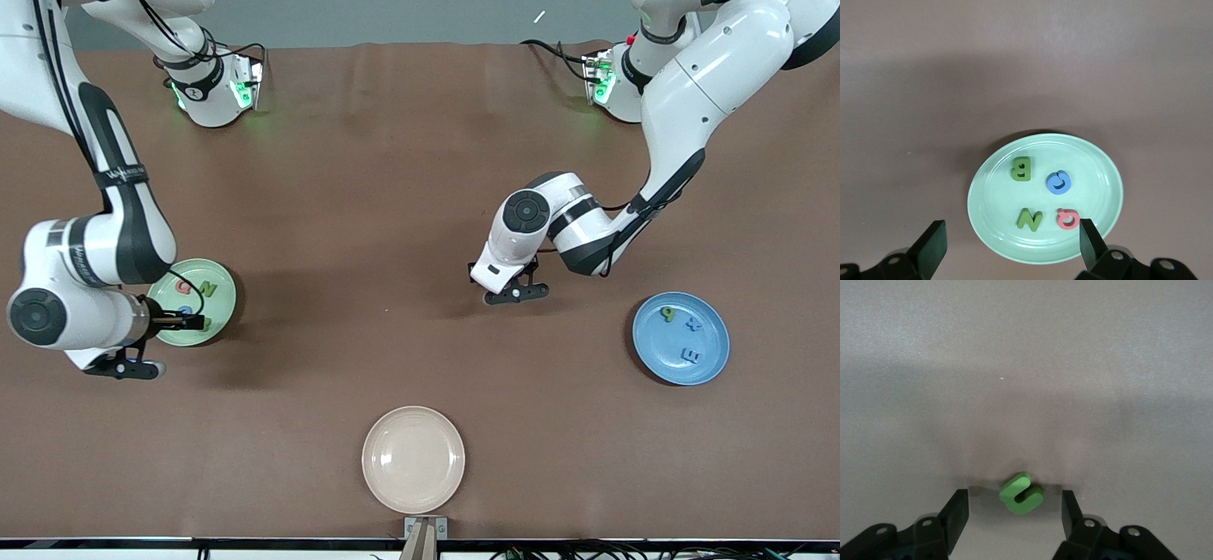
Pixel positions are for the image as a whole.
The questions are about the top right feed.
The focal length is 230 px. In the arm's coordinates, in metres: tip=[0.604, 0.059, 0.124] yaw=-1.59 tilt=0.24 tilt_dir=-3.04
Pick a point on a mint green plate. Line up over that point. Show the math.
Mint green plate: at (985, 192)
Going straight down, the gripper lands at: (1015, 154)
Gap right in the image ~ -0.039 m
Gap up in the image ~ -0.052 m
Image right, in the arm's axes = (cos(yaw), sin(yaw)) = (cos(-1.59), sin(-1.59)) = (-0.019, -1.000)
Image up, in the arm's axes = (-sin(yaw), cos(yaw)) = (1.000, -0.019)
Move = gap right * image right + gap up * image up = -0.039 * (-0.019, -1.000) + (-0.052) * (1.000, -0.019) = (-0.051, 0.040) m
New position = tip + move = (0.604, 0.059) + (-0.051, 0.040) = (0.553, 0.099) m
Distance to move = sqrt((-0.051)**2 + 0.040**2) = 0.065 m
Lined up already (within 0.02 m)? 0.065 >= 0.02, so no
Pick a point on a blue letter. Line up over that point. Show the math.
Blue letter: at (1059, 181)
Going straight down, the gripper lands at: (1015, 154)
Gap right in the image ~ 0.057 m
Gap up in the image ~ -0.040 m
Image right, in the arm's axes = (cos(yaw), sin(yaw)) = (cos(-1.59), sin(-1.59)) = (-0.019, -1.000)
Image up, in the arm's axes = (-sin(yaw), cos(yaw)) = (1.000, -0.019)
Move = gap right * image right + gap up * image up = 0.057 * (-0.019, -1.000) + (-0.040) * (1.000, -0.019) = (-0.041, -0.056) m
New position = tip + move = (0.604, 0.059) + (-0.041, -0.056) = (0.563, 0.003) m
Distance to move = sqrt((-0.041)**2 + (-0.056)**2) = 0.069 m
Lined up already (within 0.02 m)? 0.069 >= 0.02, so no
